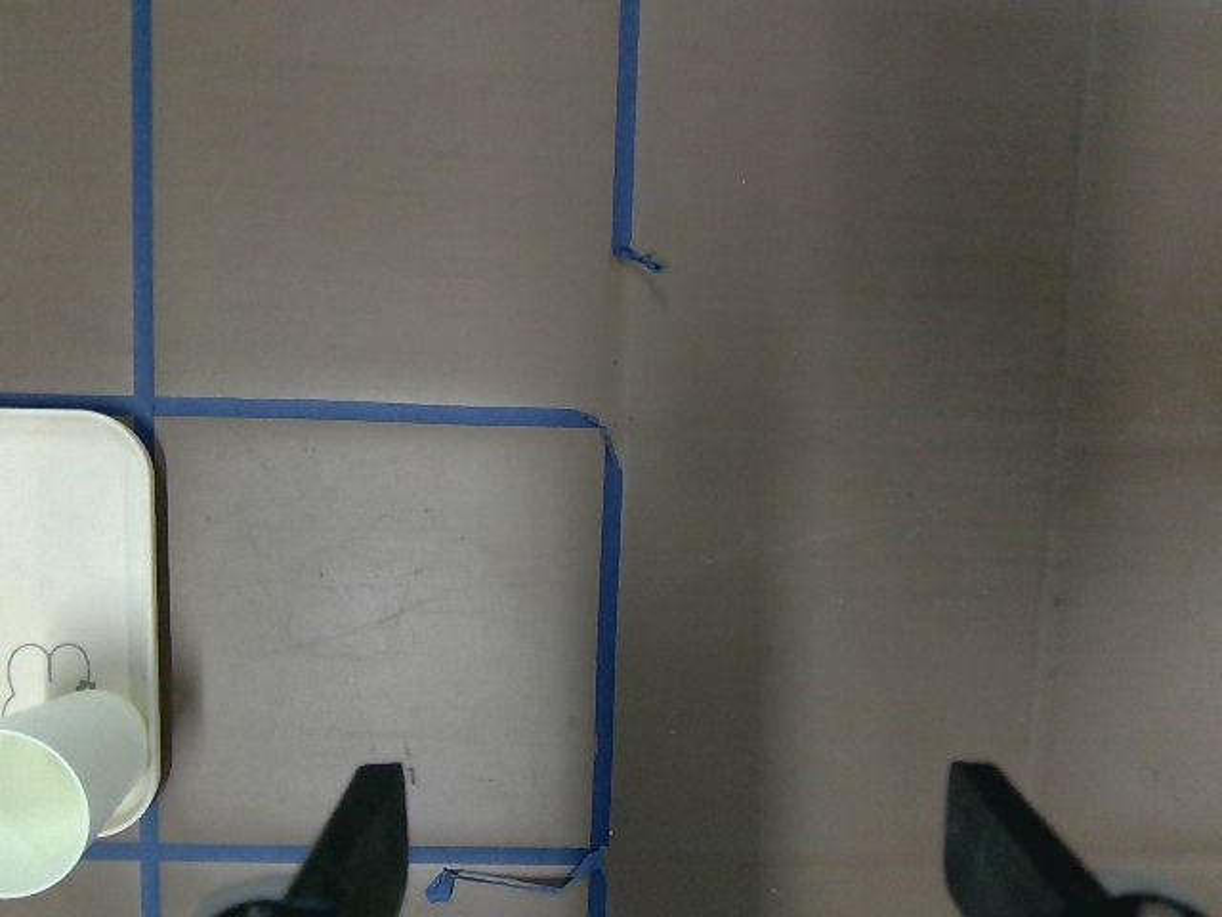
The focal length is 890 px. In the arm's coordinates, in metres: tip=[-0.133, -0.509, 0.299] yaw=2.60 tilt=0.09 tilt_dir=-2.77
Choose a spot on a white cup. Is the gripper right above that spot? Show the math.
White cup: at (73, 753)
Where the gripper would land: (612, 546)
Error right in the picture ~ -0.243 m
Error up in the picture ~ -0.077 m
Picture right, in the arm's axes = (cos(yaw), sin(yaw)) = (cos(2.60), sin(2.60)) = (-0.857, 0.516)
Picture up, in the arm's axes = (-sin(yaw), cos(yaw)) = (-0.516, -0.857)
Move = error right * picture right + error up * picture up = -0.243 * (-0.857, 0.516) + (-0.077) * (-0.516, -0.857) = (0.248, -0.059) m
Target = tip + move = (-0.133, -0.509) + (0.248, -0.059) = (0.115, -0.568) m
Length of the move = sqrt(0.248**2 + (-0.059)**2) = 0.255 m
Lined up (within 0.02 m)? 0.255 >= 0.02, so no
